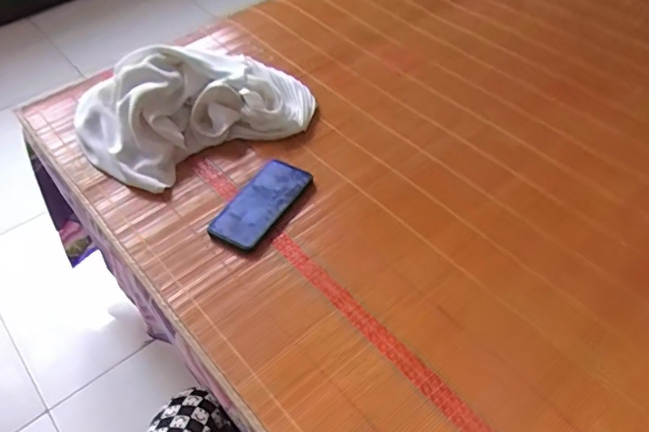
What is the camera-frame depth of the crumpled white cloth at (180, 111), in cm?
77.7
